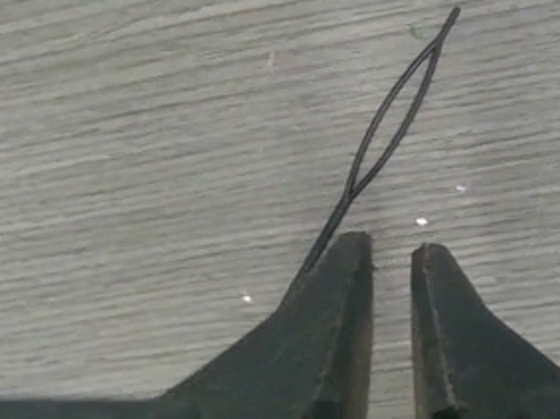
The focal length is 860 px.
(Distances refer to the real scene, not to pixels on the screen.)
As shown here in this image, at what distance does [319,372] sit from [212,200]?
11.9 cm

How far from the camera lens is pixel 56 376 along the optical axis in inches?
8.59

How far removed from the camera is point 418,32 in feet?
0.628

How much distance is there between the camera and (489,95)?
18.8 centimetres

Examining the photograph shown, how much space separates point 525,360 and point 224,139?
12.5 cm

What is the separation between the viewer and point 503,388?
3.18 inches

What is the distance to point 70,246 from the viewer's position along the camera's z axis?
215 millimetres

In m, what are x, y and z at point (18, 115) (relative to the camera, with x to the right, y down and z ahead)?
(-0.062, -0.023, 0.216)

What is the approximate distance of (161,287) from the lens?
0.690 feet

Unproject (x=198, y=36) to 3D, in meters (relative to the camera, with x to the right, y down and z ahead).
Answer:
(-0.018, -0.041, 0.204)

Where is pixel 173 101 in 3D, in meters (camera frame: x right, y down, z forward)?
(-0.024, -0.026, 0.206)

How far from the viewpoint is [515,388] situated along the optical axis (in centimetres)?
8.1

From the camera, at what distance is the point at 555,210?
0.187m

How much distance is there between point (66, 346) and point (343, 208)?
76 millimetres

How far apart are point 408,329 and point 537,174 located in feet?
0.151

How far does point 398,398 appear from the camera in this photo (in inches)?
7.80
